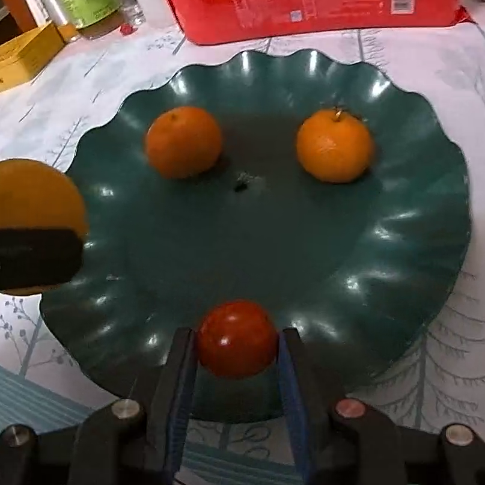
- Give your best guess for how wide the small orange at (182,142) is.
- 46 millimetres.
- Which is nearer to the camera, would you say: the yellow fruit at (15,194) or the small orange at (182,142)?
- The yellow fruit.
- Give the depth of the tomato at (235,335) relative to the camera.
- 113 millimetres.
